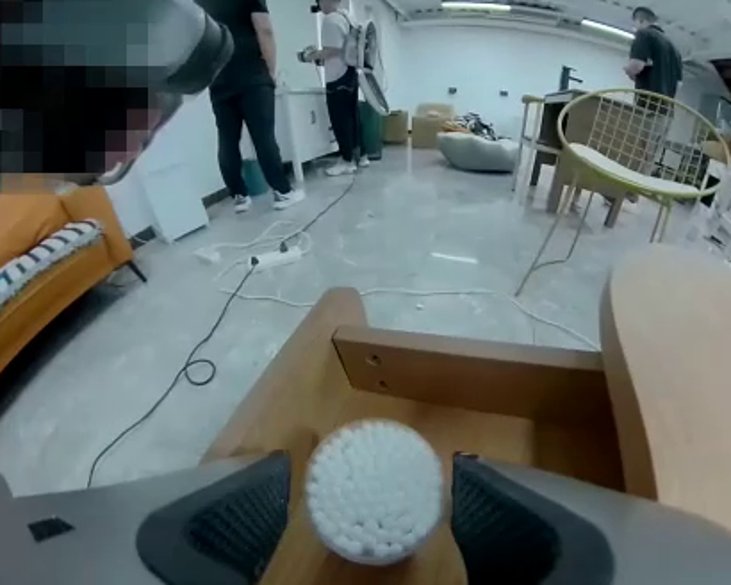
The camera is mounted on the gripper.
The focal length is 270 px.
1. If you stretched a string from the surface at <296, 122> straight to the surface at <569, 115>, how long would it be?
77.6 inches.
2. If you stretched a string from the surface at <503, 189> straight to the surface at <334, 120>, how long would it be?
61.8 inches.
3. If you stretched a string from the surface at <614, 261> straight to the surface at <175, 444>, how long would it be?
70.8 inches.
